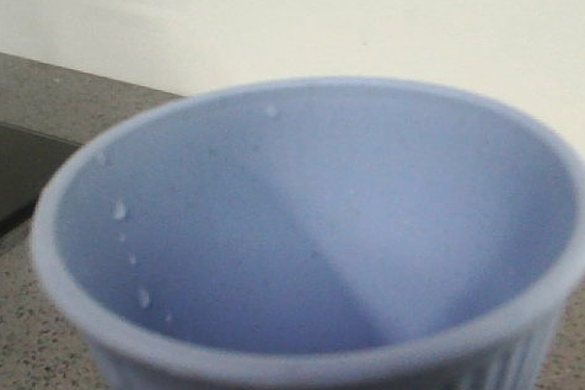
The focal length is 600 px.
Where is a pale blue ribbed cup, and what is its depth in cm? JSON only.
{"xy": [316, 276], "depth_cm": 13.8}
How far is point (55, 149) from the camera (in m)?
0.34
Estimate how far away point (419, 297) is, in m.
0.13
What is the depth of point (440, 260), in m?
0.12
